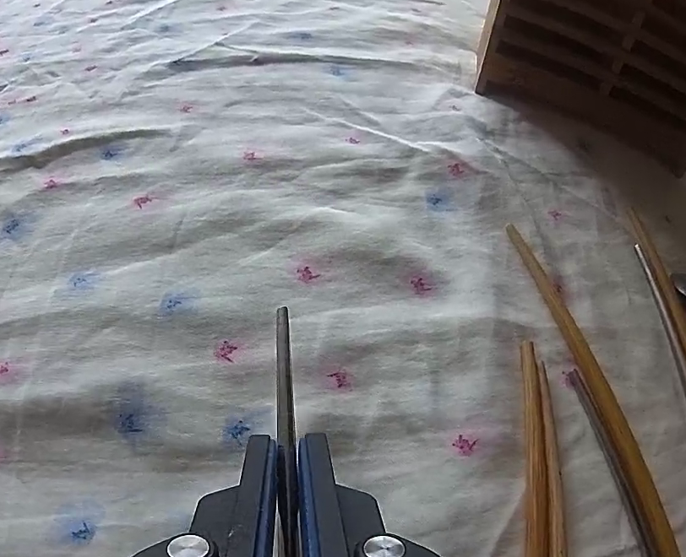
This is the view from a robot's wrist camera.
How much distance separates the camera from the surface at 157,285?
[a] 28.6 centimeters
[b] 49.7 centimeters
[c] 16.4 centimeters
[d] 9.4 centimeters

[c] 16.4 centimeters

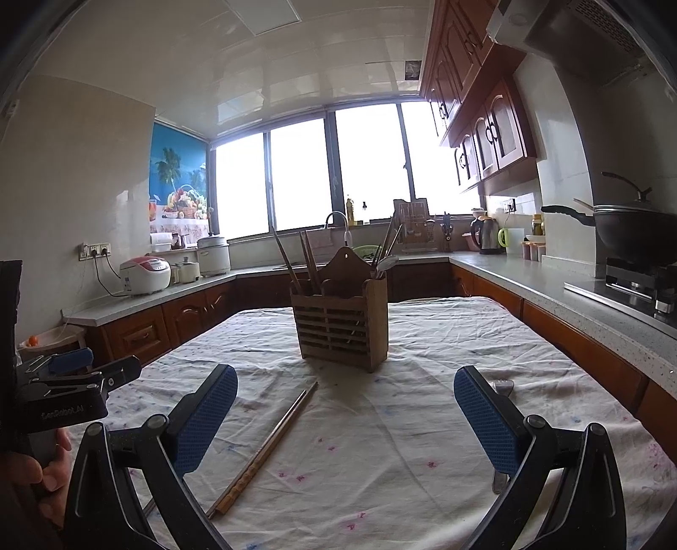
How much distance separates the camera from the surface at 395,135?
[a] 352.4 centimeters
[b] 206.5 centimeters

[b] 206.5 centimeters

